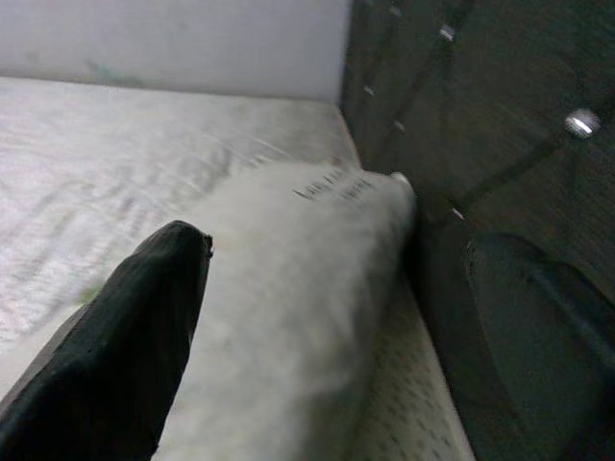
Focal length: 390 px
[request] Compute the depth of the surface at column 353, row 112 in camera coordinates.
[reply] 108.9 centimetres
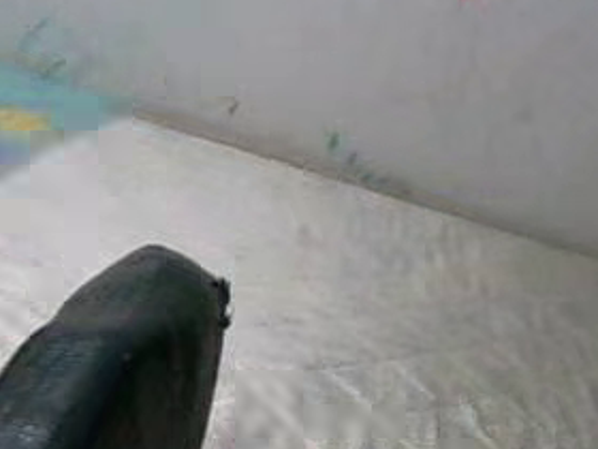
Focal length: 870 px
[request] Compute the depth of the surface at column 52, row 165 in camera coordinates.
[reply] 125.2 centimetres
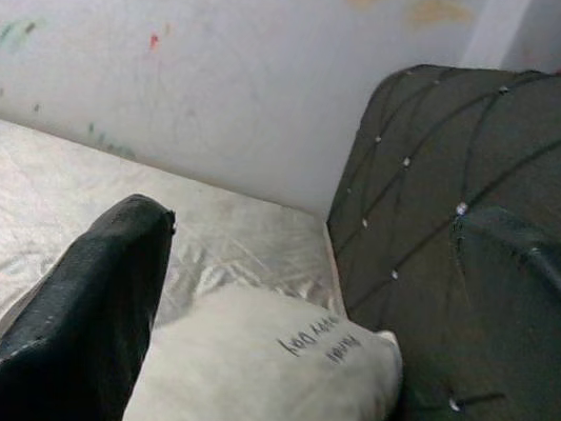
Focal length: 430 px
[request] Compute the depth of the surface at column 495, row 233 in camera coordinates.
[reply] 8.7 centimetres
